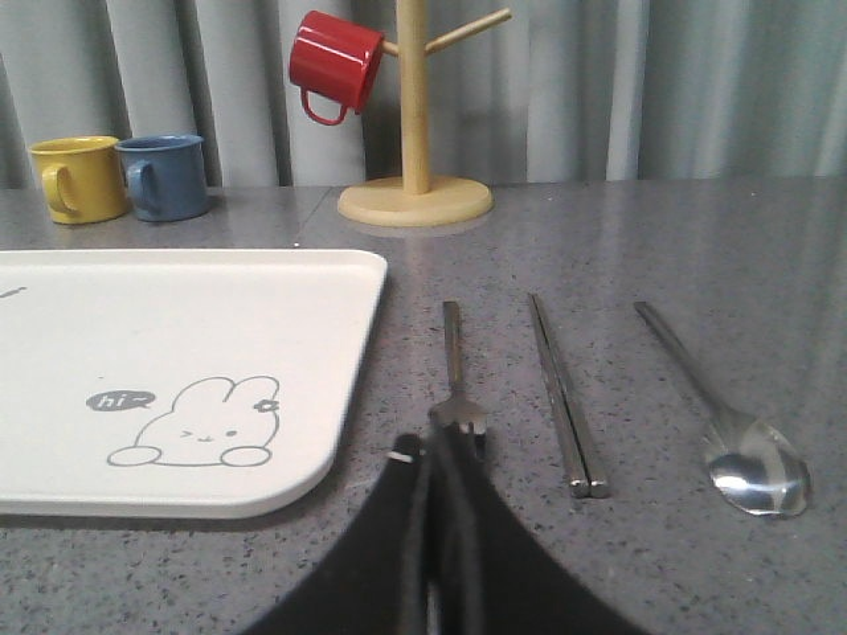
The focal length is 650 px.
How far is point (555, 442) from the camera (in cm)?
27.5
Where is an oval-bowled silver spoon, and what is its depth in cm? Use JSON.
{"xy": [757, 470], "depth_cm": 25.4}
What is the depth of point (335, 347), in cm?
35.6
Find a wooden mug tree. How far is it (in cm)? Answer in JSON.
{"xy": [416, 199], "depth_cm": 60.6}
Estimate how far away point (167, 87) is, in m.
0.679
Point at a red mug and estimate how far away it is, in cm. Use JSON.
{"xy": [336, 53], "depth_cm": 56.0}
